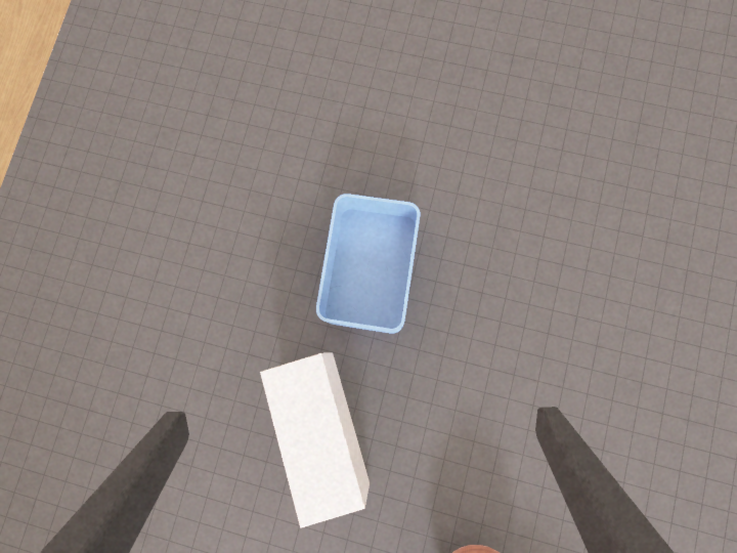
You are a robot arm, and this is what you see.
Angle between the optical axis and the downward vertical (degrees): 9
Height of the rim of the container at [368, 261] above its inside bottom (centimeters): 2.2
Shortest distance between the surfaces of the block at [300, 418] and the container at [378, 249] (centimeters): 1.5
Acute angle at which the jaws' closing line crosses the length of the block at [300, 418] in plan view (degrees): 74
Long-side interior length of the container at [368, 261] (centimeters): 6.3
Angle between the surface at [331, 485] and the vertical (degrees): 90
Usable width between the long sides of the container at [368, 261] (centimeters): 4.1
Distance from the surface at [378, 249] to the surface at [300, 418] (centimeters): 9.9
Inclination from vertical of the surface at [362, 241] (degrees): 90
